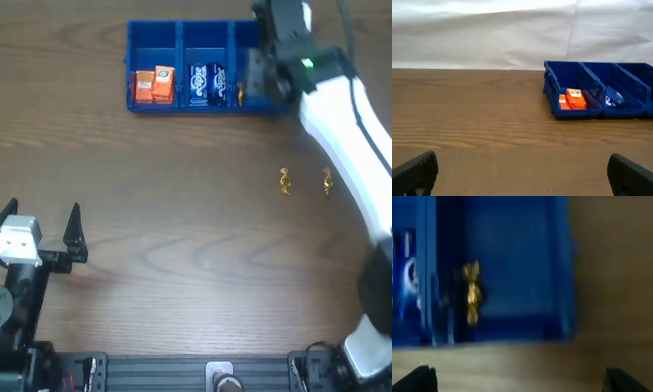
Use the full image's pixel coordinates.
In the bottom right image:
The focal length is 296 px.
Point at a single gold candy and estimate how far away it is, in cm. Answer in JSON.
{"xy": [472, 293], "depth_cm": 26.5}
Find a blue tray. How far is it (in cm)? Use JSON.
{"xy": [563, 248], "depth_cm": 20.0}
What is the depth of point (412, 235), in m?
0.27
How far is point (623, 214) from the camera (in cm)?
29.0
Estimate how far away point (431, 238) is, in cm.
20.4
